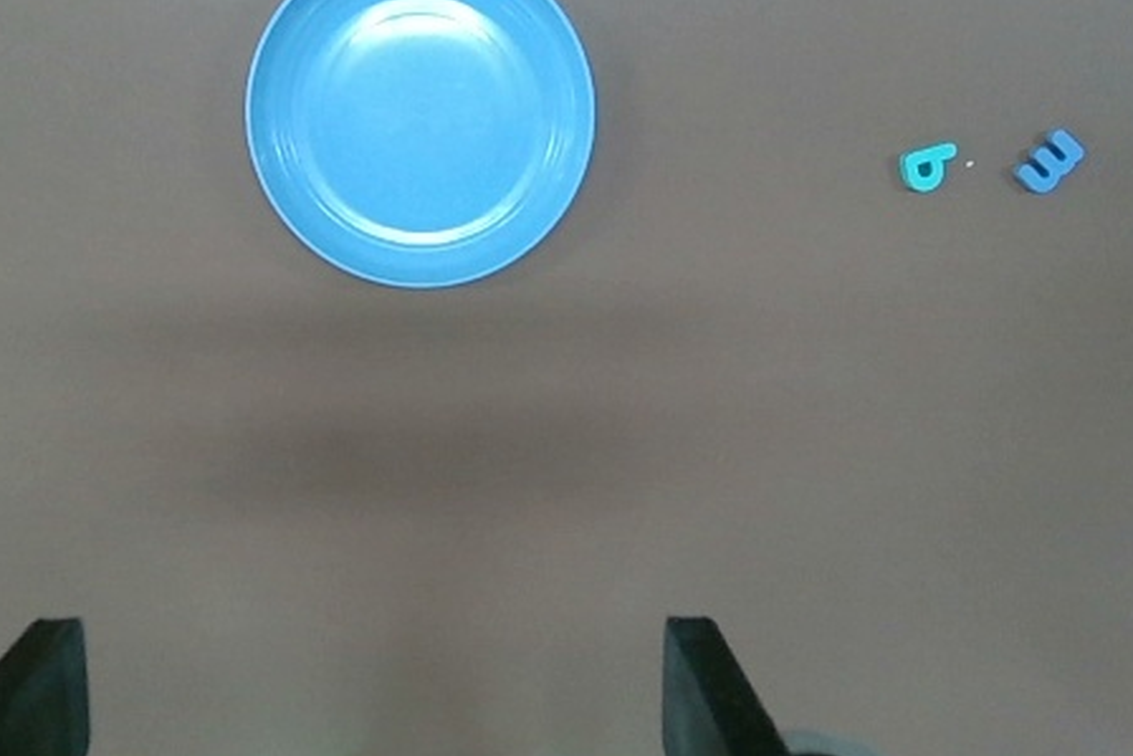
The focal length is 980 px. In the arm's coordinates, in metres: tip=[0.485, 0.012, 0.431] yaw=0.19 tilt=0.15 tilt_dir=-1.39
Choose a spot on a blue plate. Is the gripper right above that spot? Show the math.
Blue plate: at (421, 109)
Spot straight below the gripper: (422, 202)
Offset right in the image ≈ 0.000 m
Offset up in the image ≈ 0.054 m
Image right, in the arm's axes = (cos(yaw), sin(yaw)) = (cos(0.19), sin(0.19)) = (0.982, 0.189)
Image up, in the arm's axes = (-sin(yaw), cos(yaw)) = (-0.189, 0.982)
Move = offset right × image right + offset up × image up = 0.000 × (0.982, 0.189) + 0.054 × (-0.189, 0.982) = (-0.010, 0.053) m
New position = tip + move = (0.485, 0.012) + (-0.010, 0.053) = (0.475, 0.065) m
Distance to move = √((-0.010)² + 0.053²) = 0.054 m
Lined up (within 0.02 m)? 0.054 ≥ 0.02, so no
